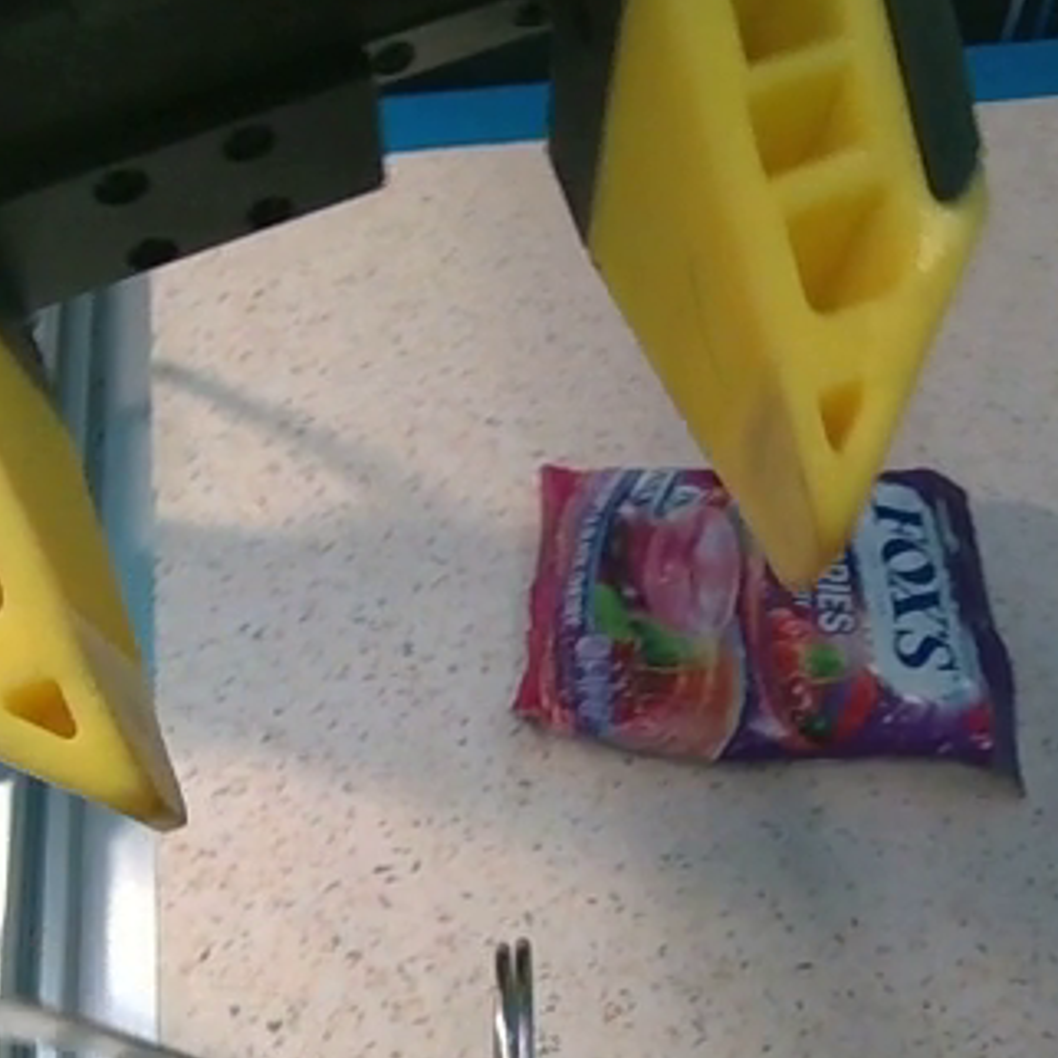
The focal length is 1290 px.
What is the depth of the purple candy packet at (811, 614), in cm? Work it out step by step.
True size ≈ 15.7 cm
Opposite edges: (534, 596), (993, 627)
Apparent size = √((993 − 534)² + (627 − 596)²) = 460 px
Depth = focal length × true size / apparent size = 1290 × 15.7 / 460 = 44.0 cm
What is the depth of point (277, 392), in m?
0.528
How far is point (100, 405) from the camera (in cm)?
52.8
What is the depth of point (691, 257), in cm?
13.1
